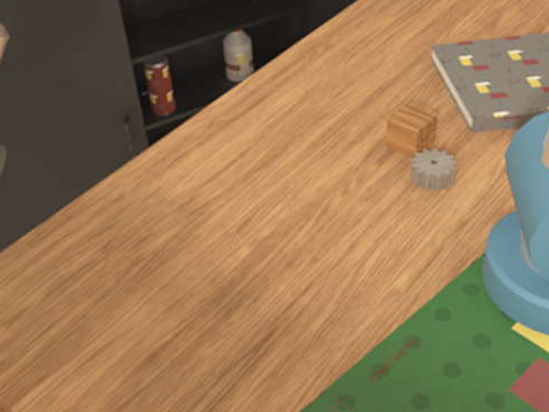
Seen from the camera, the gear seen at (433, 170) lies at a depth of 68.6cm.
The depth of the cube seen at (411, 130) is 71.0cm.
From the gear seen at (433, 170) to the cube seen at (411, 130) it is 4.8cm.
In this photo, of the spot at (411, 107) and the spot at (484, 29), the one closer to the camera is the spot at (411, 107).
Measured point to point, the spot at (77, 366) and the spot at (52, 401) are 3.1cm apart.
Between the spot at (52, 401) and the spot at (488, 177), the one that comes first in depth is the spot at (52, 401).
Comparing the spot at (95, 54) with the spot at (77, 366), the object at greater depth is the spot at (95, 54).
